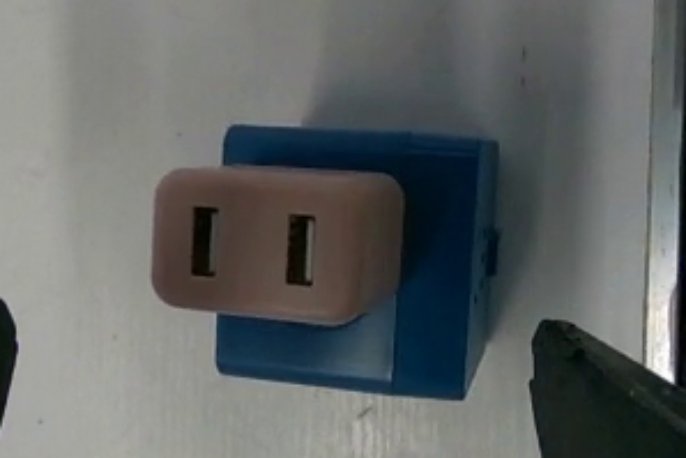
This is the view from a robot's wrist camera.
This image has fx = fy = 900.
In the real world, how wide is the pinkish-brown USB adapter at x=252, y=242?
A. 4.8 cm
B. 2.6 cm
B. 2.6 cm
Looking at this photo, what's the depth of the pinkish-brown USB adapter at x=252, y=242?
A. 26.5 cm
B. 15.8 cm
B. 15.8 cm
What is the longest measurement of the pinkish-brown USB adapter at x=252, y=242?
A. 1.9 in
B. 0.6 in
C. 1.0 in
A. 1.9 in
